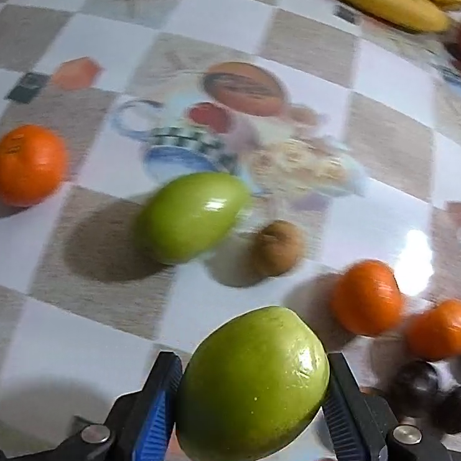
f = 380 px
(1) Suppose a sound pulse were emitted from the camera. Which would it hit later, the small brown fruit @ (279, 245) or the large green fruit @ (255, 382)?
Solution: the small brown fruit
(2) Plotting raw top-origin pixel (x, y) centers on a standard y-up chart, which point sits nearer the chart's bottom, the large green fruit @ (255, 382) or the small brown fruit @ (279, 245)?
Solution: the small brown fruit
